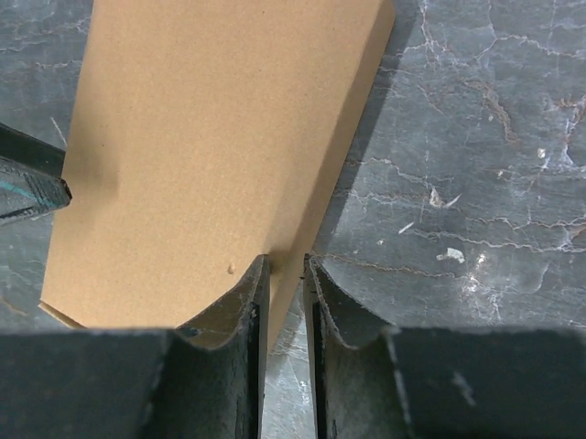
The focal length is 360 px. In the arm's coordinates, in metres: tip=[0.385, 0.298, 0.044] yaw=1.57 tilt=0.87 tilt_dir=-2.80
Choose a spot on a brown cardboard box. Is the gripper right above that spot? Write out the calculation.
Brown cardboard box: pixel (218, 107)
Spot straight below the gripper: (286, 263)
Gap right in the picture ≈ -0.029 m
Gap up in the picture ≈ 0.066 m
Picture right, in the arm's axes = (cos(yaw), sin(yaw)) = (cos(1.57), sin(1.57)) = (0.001, 1.000)
Picture up, in the arm's axes = (-sin(yaw), cos(yaw)) = (-1.000, 0.001)
Move = gap right * picture right + gap up * picture up = -0.029 * (0.001, 1.000) + 0.066 * (-1.000, 0.001) = (-0.066, -0.029) m
New position = tip + move = (0.385, 0.298) + (-0.066, -0.029) = (0.319, 0.269) m
Distance to move = sqrt((-0.066)^2 + (-0.029)^2) = 0.072 m
Lined up (within 0.02 m)? 0.072 >= 0.02, so no
